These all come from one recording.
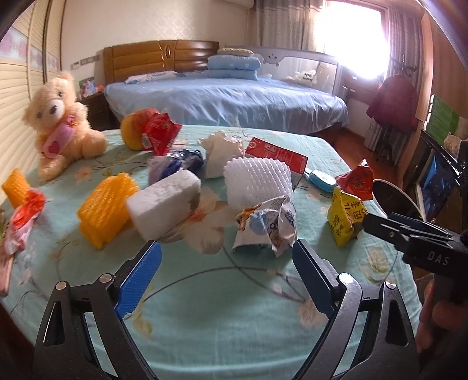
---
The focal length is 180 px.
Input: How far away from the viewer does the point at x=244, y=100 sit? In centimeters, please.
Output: Roughly 59.6 cm
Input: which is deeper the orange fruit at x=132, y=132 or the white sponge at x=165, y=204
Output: The orange fruit
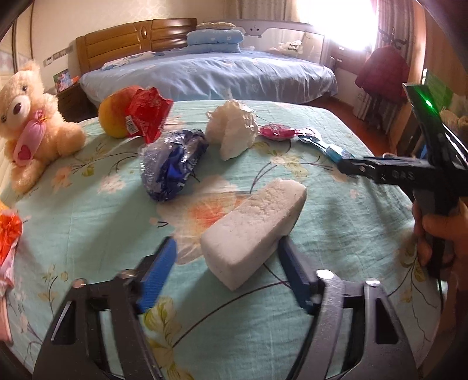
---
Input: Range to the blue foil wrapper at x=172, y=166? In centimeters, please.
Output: Roughly 14.7 cm
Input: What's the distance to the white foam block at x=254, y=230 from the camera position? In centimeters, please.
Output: Roughly 9.6 cm
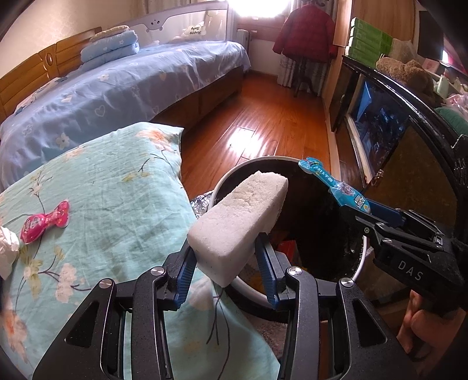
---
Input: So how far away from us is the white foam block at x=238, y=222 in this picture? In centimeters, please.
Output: Roughly 9.6 cm
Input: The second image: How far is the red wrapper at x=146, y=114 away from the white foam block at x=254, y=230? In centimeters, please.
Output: Roughly 20.3 cm
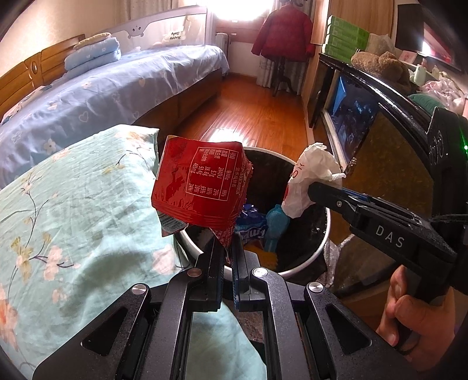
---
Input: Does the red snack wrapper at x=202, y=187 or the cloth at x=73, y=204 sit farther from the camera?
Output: The cloth
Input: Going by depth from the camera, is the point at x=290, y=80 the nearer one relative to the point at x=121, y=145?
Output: No
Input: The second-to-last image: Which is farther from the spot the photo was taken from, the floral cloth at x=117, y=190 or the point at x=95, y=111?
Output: The point at x=95, y=111
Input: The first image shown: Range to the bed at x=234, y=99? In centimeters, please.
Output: Roughly 57.2 cm
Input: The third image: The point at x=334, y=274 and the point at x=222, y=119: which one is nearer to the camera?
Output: The point at x=334, y=274
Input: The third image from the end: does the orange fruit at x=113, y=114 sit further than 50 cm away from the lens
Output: No
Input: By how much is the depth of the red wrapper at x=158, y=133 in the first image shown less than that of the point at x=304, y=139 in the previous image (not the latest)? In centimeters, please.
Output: 83.9 cm
